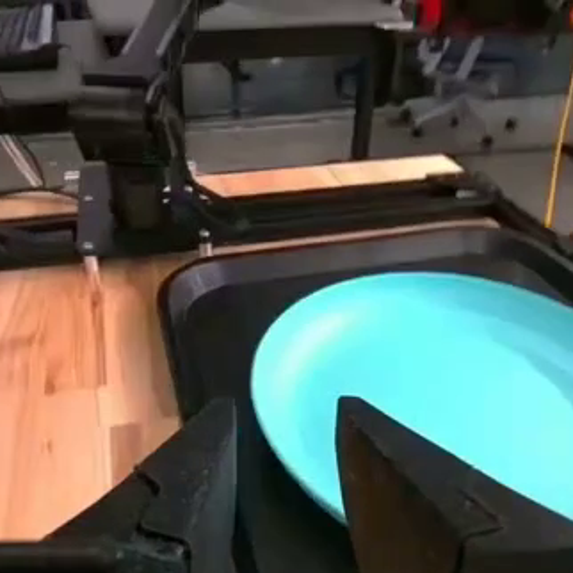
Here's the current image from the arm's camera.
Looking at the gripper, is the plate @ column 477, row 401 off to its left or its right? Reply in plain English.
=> In this image, the plate @ column 477, row 401 sits on the gripper's right.
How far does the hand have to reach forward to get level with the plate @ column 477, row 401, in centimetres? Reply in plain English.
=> Projected onto the approach axis, the distance from the fingertips to the plate @ column 477, row 401 comes to 24.4 cm.
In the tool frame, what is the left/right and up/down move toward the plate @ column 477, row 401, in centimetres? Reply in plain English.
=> Aligning the claw with the plate @ column 477, row 401 in the end effector's frame takes 14.7 cm to the right and 12.7 cm down.
